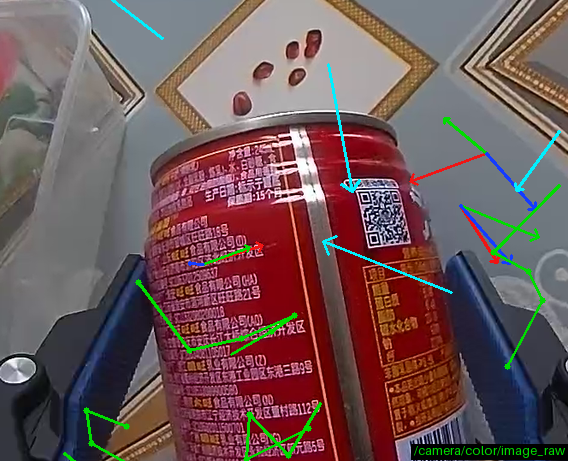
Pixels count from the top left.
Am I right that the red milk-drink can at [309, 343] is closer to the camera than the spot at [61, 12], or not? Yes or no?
yes
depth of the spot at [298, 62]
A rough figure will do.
approx. 16cm
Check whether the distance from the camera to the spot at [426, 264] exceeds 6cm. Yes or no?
yes
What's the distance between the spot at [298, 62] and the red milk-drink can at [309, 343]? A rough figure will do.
approx. 10cm
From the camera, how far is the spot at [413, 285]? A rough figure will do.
approx. 9cm
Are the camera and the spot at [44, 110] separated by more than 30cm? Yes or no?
no
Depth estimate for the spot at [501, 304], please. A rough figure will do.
approx. 9cm
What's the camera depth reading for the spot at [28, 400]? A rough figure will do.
approx. 7cm
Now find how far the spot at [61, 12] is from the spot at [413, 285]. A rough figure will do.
approx. 19cm
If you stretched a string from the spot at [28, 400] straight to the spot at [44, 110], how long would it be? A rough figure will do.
approx. 15cm
